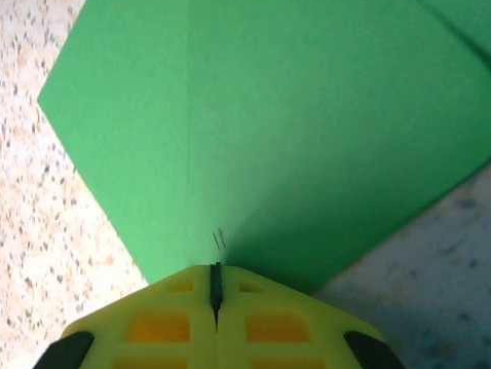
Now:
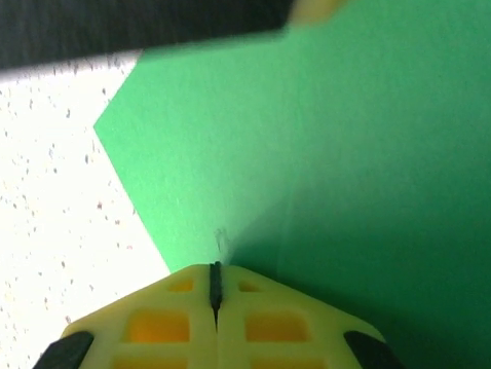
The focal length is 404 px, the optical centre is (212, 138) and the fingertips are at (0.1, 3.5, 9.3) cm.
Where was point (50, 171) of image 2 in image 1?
[4, 146]
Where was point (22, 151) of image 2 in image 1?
out of view
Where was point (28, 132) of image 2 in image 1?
out of view
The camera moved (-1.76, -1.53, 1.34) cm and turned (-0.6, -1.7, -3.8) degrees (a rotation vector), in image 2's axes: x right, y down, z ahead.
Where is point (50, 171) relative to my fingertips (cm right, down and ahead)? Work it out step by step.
In image 1: (4, 146)
Lens distortion: small
Without the rotation = (4, 146) rotated by (0.6, 1.7, 3.8) degrees = (19, 128)
Disparity in y = 128 - 171 = -43 px
Pixels from centre = 128 - 138 = -10 px
Depth = (focal length · move down - pixels from centre · move ahead) / disparity = (404 · (-1.53) - (-10) · 1.34) / (-43) = (-618.12 - (-13.4)) / (-43) = -604.72 / (-43) = 14.1 cm
Right of the camera = (x - centre x) · depth / focal length = (50 - 212) · 14.1 / 404 = -5.7 cm
Down from the camera = (y - centre y) · depth / focal length = (171 - 138) · 14.1 / 404 = 1.2 cm
From the fingertips = (right, down, depth) - fingertips = (-5.7, 1.2, 14.1) - (0.1, 3.5, 9.3) = (-5.8, -2.3, 4.8) cm
Between the fingers? no
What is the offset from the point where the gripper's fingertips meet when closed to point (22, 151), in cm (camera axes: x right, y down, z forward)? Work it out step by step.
In image 1: out of view, so can't triangulate
Estimated depth ≈ 15.3 cm
Right of the camera = (x - centre x) · depth / focal length = (22 - 212) · 15.3 / 404 = -7.2 cm
Down from the camera = (y - centre y) · depth / focal length = (151 - 138) · 15.3 / 404 = 0.5 cm
From the fingertips = (right, down, depth) - fingertips = (-7.2, 0.5, 15.3) - (0.1, 3.5, 9.3) = (-7.3, -3.0, 6.0) cm
Between the fingers? no
